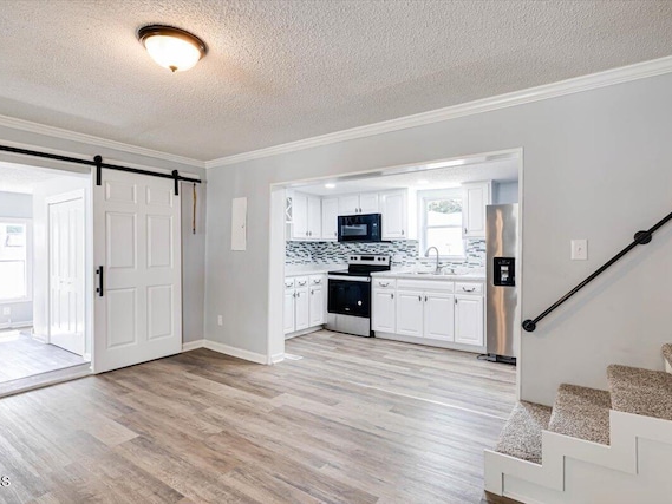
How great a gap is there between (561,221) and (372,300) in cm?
321

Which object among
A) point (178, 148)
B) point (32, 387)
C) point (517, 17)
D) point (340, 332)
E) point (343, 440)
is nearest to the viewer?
point (517, 17)

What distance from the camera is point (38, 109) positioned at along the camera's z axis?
3.04 metres

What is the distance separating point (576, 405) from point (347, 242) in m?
4.49

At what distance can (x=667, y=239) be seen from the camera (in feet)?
6.86

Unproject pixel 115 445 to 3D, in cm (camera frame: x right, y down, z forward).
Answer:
(-144, 127, 247)

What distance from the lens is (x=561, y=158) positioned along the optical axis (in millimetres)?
2431

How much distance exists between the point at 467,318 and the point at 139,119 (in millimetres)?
4041

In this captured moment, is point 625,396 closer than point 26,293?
Yes

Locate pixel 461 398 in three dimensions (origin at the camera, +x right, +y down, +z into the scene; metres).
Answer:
(1.09, 1.27, 3.16)

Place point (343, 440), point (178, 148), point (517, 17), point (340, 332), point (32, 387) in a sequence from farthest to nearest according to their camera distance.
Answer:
point (340, 332) → point (178, 148) → point (32, 387) → point (343, 440) → point (517, 17)

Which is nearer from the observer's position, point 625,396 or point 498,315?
point 625,396

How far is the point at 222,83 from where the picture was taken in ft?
8.20

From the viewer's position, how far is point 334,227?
6.28 m

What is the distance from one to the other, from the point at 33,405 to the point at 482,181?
5.38 m

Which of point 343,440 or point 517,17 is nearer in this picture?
point 517,17

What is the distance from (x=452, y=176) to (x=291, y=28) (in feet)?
11.4

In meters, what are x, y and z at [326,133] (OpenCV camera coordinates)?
(-0.09, -1.14, 3.57)

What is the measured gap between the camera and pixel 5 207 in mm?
6154

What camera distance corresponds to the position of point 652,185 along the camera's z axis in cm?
215

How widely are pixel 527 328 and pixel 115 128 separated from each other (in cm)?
388

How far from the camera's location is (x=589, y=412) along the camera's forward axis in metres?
2.01

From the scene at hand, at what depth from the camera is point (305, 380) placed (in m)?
3.63
